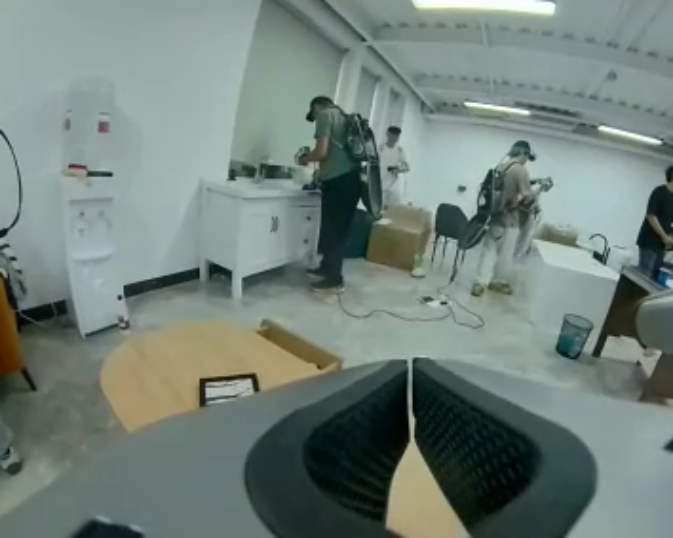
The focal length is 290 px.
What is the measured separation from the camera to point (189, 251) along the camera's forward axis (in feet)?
7.15

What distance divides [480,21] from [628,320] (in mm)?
2931

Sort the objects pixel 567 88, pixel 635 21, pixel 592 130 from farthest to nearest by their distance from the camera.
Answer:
pixel 592 130 → pixel 567 88 → pixel 635 21

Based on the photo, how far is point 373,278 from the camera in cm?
280.3

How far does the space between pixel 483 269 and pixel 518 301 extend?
0.52 m

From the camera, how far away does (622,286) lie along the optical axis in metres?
1.35

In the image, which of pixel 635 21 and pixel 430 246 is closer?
pixel 635 21

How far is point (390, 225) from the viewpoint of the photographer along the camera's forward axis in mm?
3121

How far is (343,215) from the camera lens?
224.1 centimetres

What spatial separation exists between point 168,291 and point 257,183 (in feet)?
3.46

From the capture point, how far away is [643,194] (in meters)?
3.00

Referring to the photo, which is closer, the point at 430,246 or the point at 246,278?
the point at 246,278

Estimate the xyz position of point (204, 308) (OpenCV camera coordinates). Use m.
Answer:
(-0.885, 0.275, 1.937)

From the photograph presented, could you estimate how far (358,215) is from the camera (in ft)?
9.81

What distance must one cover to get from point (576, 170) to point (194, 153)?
5324 millimetres

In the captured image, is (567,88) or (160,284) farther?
(567,88)

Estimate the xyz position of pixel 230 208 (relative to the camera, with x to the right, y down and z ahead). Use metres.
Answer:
(-0.731, -0.399, 1.955)

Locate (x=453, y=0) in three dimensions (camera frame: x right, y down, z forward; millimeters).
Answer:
(766, -2009, 1461)

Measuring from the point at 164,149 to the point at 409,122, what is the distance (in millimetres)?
4111

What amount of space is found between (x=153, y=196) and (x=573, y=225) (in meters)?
5.63

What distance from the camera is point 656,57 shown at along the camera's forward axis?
1.22 meters

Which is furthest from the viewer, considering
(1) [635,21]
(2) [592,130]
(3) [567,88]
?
(2) [592,130]

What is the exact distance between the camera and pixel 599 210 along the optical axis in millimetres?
3490
